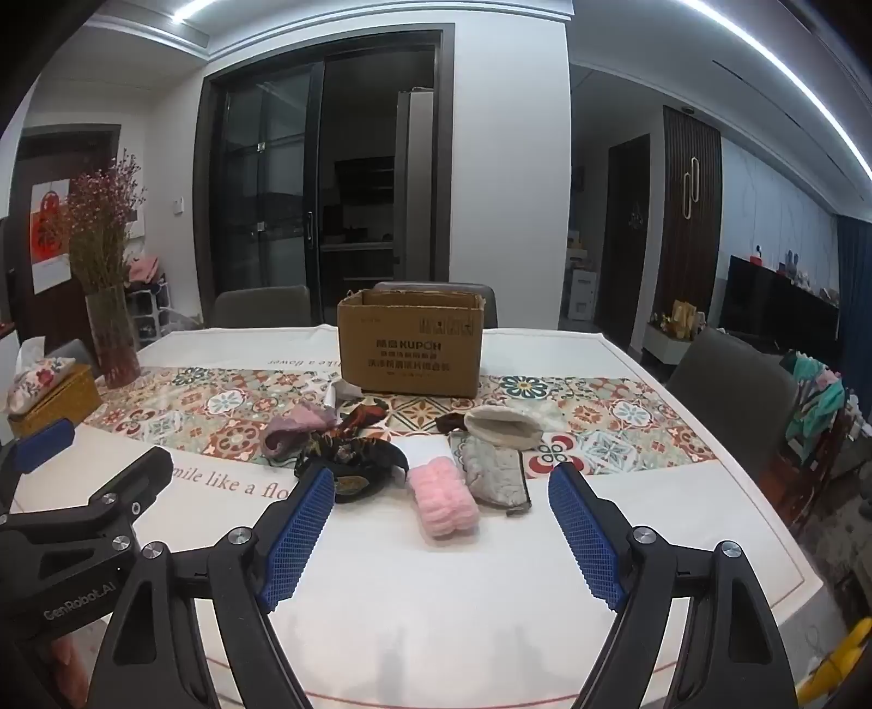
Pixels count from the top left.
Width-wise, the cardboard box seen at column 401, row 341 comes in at 23.1 cm.
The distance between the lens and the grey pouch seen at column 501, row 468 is 39.1 cm.
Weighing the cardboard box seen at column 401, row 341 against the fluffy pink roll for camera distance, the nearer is the fluffy pink roll.
